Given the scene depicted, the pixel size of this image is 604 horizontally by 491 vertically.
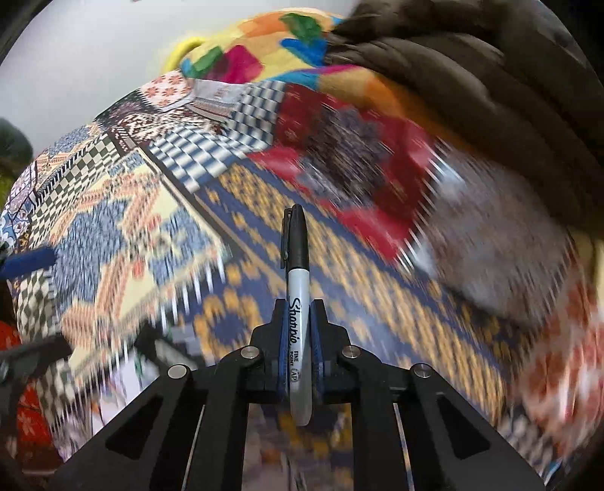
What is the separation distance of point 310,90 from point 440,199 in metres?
0.192

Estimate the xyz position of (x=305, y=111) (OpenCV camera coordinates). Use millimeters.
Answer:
(13, -166, 245)

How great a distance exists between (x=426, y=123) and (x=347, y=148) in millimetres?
91

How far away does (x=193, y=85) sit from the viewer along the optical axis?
442 millimetres

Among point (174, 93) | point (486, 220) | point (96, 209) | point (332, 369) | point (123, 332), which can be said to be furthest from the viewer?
point (174, 93)

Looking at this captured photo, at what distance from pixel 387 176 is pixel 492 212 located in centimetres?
11.0

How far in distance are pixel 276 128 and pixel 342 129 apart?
9.7 cm

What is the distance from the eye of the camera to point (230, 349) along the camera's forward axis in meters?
0.122

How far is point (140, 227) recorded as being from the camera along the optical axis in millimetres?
172

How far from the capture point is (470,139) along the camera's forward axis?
0.485ft

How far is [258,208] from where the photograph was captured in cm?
17.5

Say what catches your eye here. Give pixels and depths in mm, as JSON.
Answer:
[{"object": "black-capped Sharpie marker", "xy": [298, 272], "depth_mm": 128}]

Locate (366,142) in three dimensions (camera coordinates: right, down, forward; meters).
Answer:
(0.074, -0.111, 0.215)

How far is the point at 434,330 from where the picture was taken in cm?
12.3

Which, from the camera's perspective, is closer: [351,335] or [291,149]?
[351,335]

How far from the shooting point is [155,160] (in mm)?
226

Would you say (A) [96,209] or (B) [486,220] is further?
(A) [96,209]

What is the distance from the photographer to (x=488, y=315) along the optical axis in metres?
0.141
